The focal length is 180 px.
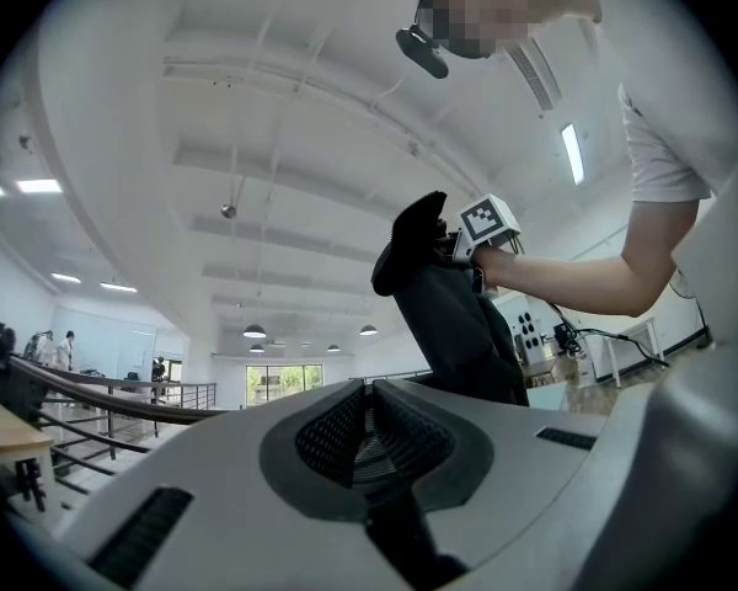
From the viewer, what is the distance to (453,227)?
11.896 ft

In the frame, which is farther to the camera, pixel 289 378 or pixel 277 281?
pixel 289 378

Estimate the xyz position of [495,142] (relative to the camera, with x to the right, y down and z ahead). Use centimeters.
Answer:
(171.6, -206.1, 179.3)

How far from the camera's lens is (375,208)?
9.467 ft

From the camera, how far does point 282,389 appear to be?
20.775 feet

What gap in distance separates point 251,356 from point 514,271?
7.799m

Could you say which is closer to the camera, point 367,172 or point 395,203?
point 367,172

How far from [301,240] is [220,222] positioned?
1.558 metres

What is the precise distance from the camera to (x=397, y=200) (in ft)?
9.360

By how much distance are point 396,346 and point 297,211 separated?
4.933 meters

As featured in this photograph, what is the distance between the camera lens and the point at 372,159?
212.6 centimetres

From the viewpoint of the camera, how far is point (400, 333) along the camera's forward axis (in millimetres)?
5934

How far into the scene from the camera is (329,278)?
5.059 meters

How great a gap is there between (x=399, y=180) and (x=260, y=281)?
386.5cm

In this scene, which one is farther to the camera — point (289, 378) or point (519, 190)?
point (289, 378)

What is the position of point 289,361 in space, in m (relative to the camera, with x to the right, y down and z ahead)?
(-3.025, 2.536, 6.607)

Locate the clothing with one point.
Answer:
(456, 326)

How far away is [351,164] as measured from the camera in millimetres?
2168
